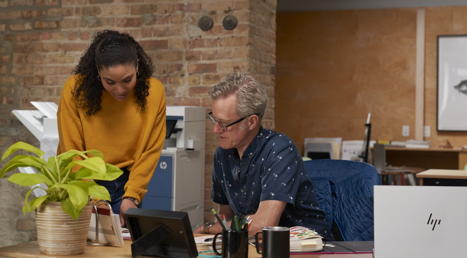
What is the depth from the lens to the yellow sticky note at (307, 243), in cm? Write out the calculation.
Edges: (300, 243), (317, 243)
True size parallel to the image plane ≈ 4.6 cm
Size in the image = 317 - 300 = 17 px
Focal length ≈ 470 px
Depth = focal length · true size / size in the image = 470 · 4.6 / 17 = 127.2 cm
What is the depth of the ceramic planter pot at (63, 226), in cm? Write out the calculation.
Edges: (35, 219), (90, 219)
True size parallel to the image plane ≈ 14.0 cm
Size in the image = 90 - 35 = 55 px
Depth = focal length · true size / size in the image = 470 · 14.0 / 55 = 119.6 cm
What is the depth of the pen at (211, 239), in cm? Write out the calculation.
Edges: (204, 240), (221, 237)
True size parallel to the image plane ≈ 5.4 cm
Size in the image = √((221 - 204)² + (240 - 237)²) = 17 px
Depth = focal length · true size / size in the image = 470 · 5.4 / 17 = 149.3 cm
